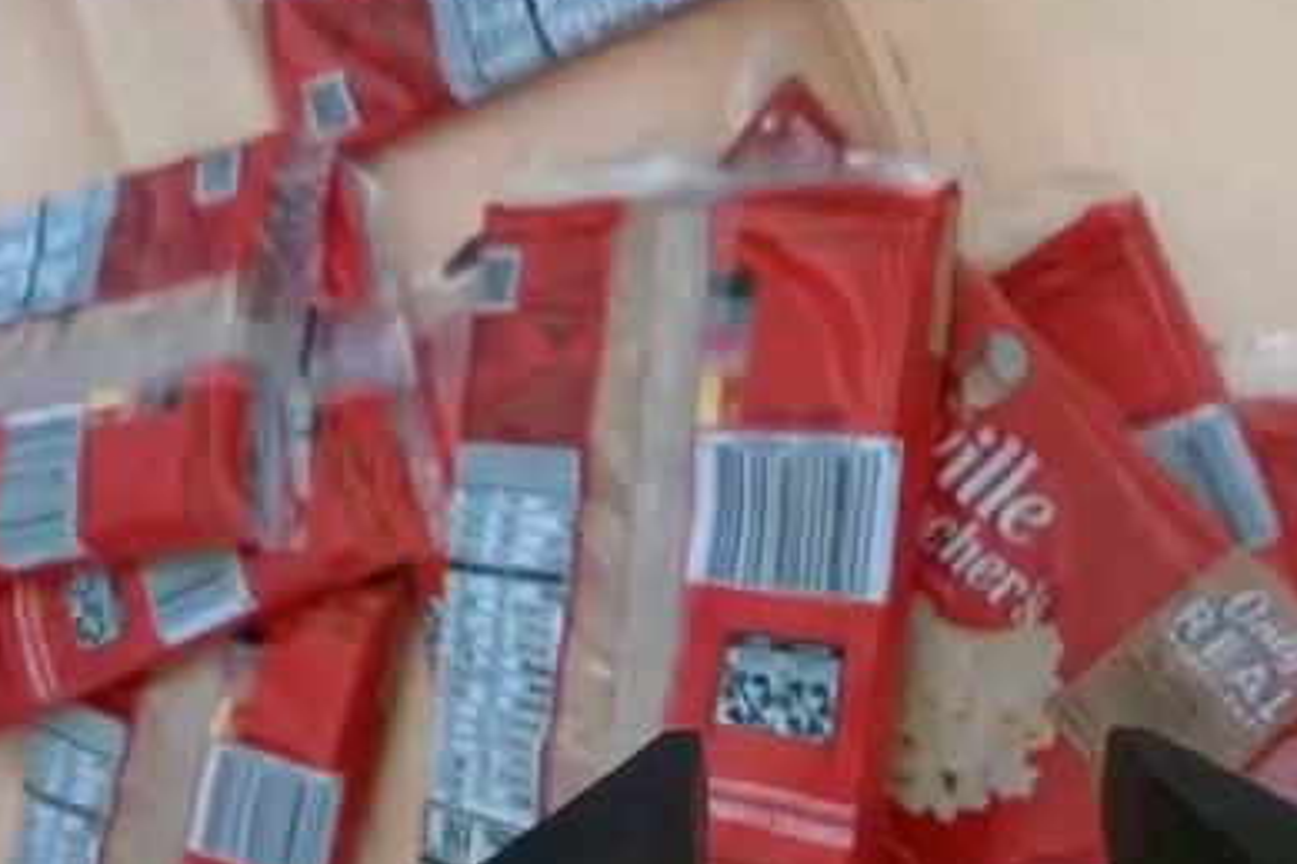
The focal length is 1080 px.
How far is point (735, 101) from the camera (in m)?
0.25
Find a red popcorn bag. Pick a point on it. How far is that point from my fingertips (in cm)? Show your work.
Where the fingertips would meet: at (916, 772), depth ≈ 10.9 cm
Red popcorn bag: at (295, 748), depth ≈ 25.6 cm
Forward = object depth − fingertip depth = 25.6 − 10.9 = 14.7 cm
Right of the fingertips ≈ -13.3 cm
Down from the fingertips ≈ 2.0 cm
Total distance = √(forward² + right² + down²) = √(14.7² + (-13.3)² + 2.0²) = 19.9 cm
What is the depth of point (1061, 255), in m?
0.21
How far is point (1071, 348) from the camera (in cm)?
20.7
